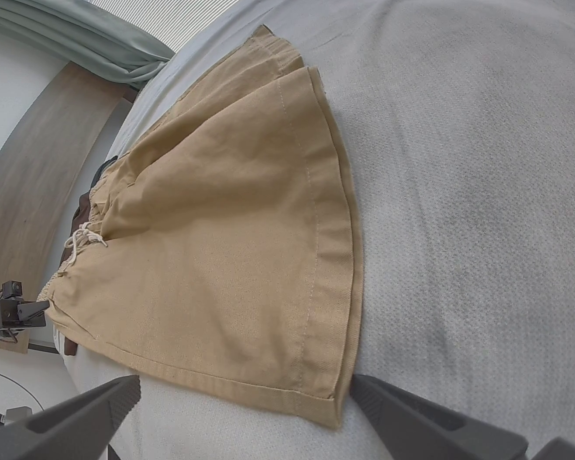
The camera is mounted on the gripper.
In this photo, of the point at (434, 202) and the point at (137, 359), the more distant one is the point at (137, 359).
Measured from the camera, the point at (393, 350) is 0.082 metres away.
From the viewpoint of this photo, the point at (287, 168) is 0.135 metres away.
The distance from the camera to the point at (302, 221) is 0.131 metres.
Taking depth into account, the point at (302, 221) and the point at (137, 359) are 0.181 metres apart.
